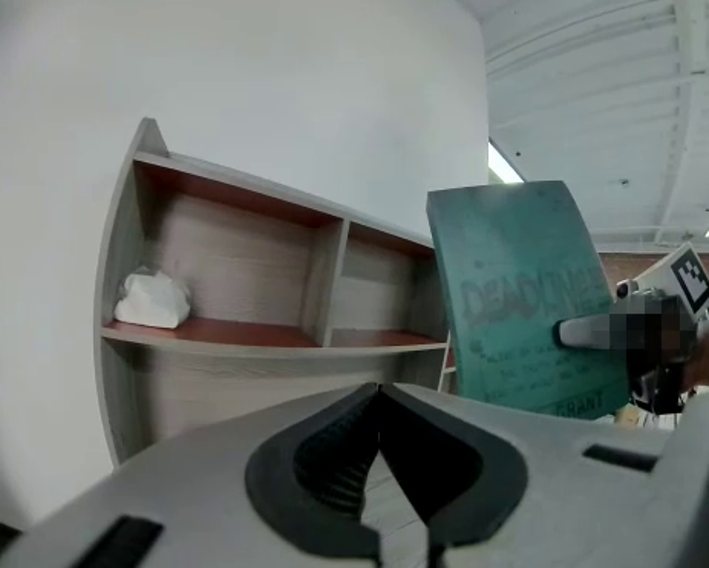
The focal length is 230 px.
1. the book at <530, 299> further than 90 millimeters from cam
yes
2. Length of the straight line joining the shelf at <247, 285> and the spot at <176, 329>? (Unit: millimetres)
149 millimeters
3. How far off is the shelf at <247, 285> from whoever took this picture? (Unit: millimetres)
403 millimeters
